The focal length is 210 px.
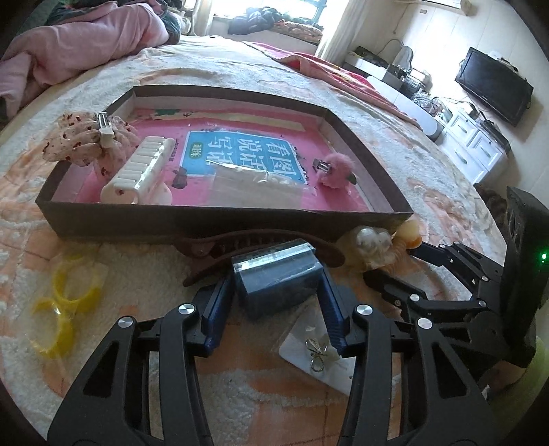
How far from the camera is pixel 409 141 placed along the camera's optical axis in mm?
512

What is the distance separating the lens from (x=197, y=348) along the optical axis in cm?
6.2

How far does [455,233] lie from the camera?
0.267 metres

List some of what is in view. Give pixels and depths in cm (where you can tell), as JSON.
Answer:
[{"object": "shallow dark box", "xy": [220, 220], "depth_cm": 11.2}, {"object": "clear bag", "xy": [254, 185]}, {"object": "floral scrunchie", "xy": [86, 137]}, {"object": "earring card", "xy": [319, 350], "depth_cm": 10.5}, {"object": "small dark blue box", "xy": [278, 278], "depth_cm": 9.7}, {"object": "pink fluffy clip", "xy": [335, 170], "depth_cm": 19.0}]

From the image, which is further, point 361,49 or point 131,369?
point 361,49

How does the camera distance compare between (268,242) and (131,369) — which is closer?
(131,369)

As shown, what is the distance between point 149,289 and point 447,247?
252mm

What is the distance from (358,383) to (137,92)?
0.349 m

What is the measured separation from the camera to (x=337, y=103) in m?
0.490

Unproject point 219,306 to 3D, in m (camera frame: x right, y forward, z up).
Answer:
(-0.023, 0.082, -0.037)

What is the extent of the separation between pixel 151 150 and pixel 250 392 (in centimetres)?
16.0

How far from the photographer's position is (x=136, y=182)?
3.84 inches

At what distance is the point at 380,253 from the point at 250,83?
0.433 meters

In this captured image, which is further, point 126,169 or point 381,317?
point 126,169

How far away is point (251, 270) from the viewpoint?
0.322ft

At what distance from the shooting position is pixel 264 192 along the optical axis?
0.511 feet

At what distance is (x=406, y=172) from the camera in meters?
0.340

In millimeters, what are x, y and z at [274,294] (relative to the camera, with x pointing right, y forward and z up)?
(0, 97, -36)
